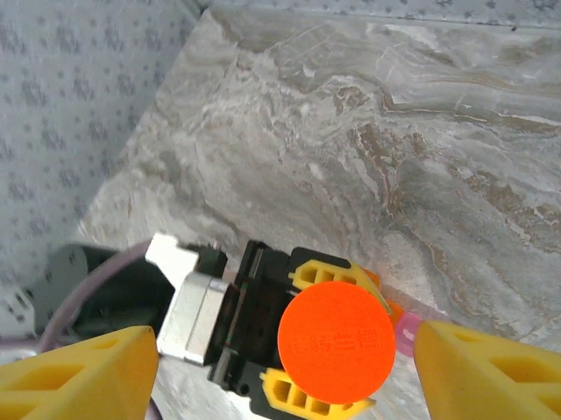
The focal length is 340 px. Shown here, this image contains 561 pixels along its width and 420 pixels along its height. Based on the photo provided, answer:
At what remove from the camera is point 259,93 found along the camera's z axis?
0.58 meters

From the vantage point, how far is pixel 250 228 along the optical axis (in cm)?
50.5

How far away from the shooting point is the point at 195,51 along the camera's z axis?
0.71 metres

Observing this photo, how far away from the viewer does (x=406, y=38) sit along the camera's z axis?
490 millimetres

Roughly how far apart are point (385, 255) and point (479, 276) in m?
0.10

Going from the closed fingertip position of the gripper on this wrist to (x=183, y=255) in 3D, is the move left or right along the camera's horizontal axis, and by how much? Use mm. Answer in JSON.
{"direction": "left", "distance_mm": 54}

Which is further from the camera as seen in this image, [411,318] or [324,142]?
[324,142]

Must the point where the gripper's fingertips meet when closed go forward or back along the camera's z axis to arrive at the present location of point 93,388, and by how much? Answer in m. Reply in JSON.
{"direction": "back", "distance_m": 0.029}

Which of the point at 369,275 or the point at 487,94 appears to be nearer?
the point at 369,275

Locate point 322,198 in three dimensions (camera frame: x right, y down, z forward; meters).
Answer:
(0.055, -0.017, 0.470)

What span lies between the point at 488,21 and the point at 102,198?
717 mm

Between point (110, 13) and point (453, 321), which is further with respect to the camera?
point (110, 13)

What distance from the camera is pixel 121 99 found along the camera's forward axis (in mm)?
734

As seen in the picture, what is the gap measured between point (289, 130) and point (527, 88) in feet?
1.01

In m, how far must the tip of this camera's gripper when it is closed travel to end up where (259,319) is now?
0.14

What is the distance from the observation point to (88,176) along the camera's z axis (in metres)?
0.74

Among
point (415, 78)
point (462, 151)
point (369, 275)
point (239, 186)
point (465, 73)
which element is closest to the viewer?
point (369, 275)

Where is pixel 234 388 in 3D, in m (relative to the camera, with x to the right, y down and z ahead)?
(-0.029, 0.109, 0.209)

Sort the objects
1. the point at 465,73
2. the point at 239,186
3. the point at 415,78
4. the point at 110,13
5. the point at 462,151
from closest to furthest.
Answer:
the point at 462,151
the point at 465,73
the point at 415,78
the point at 239,186
the point at 110,13

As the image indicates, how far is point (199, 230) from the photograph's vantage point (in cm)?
54.8

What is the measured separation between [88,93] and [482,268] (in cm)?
74.3

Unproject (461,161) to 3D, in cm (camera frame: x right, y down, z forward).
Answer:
(21.3, -5.8, 40.2)

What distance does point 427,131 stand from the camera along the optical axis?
0.43 metres

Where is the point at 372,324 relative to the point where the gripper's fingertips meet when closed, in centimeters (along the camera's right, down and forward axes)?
(3.7, 1.3, 5.0)

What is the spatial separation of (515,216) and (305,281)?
27.6cm

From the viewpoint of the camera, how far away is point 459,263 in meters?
0.37

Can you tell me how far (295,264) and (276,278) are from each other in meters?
0.01
